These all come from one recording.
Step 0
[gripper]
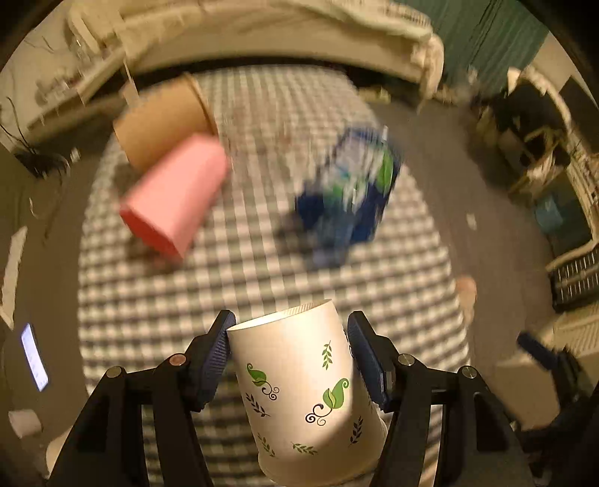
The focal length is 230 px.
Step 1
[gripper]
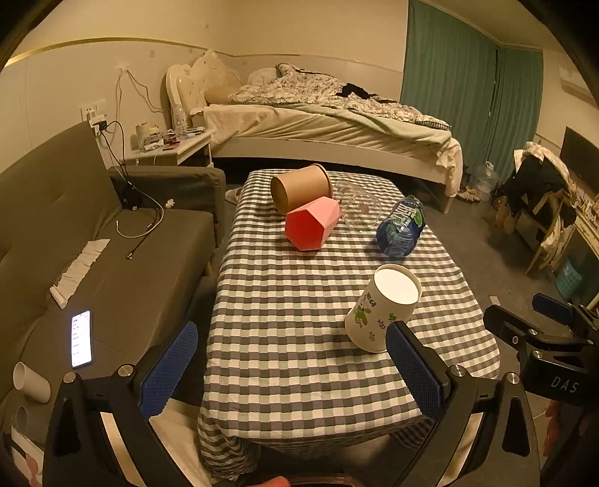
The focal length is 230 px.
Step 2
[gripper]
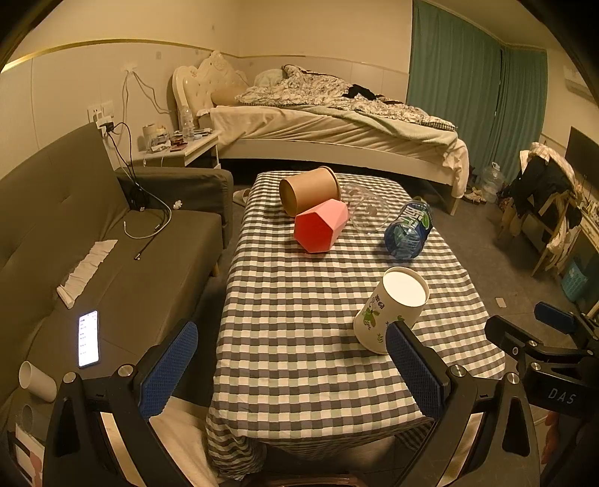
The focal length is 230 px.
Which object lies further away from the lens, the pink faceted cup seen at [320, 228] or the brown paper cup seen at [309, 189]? brown paper cup
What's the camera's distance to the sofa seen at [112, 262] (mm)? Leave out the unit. 583
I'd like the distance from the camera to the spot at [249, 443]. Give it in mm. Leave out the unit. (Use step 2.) 183
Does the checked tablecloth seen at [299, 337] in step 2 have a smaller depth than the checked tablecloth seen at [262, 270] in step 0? No.
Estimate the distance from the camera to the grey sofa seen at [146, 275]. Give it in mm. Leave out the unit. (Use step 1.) 554
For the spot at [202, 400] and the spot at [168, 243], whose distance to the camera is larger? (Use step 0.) spot at [168, 243]
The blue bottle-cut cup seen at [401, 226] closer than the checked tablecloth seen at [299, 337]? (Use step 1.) No.
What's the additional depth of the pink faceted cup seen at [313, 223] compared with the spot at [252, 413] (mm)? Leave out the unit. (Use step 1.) 138
